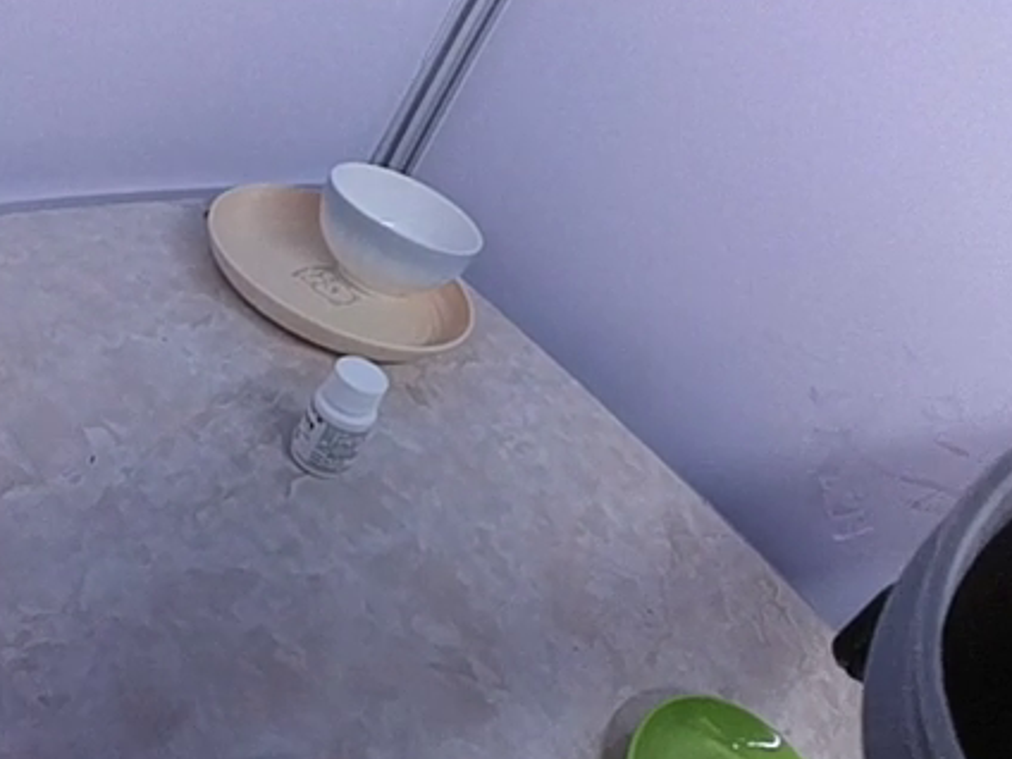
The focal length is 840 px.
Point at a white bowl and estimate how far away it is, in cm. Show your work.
Pixel: (395, 235)
Edge pixels: (322, 199), (461, 269)
Span in the image = √((461 − 322)² + (269 − 199)²) = 156 px
Real span ≈ 10.7 cm
Distance from the camera = focal length × real span / span in the image = 840 × 10.7 / 156 = 57.6 cm
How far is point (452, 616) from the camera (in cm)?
41.2
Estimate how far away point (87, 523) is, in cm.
34.6
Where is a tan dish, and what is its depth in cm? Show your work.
Pixel: (247, 225)
Edge pixels: (214, 207), (445, 350)
Span in the image = √((445 − 214)² + (350 − 207)²) = 272 px
Real span ≈ 19.0 cm
Distance from the camera = focal length × real span / span in the image = 840 × 19.0 / 272 = 58.7 cm
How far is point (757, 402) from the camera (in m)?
0.66
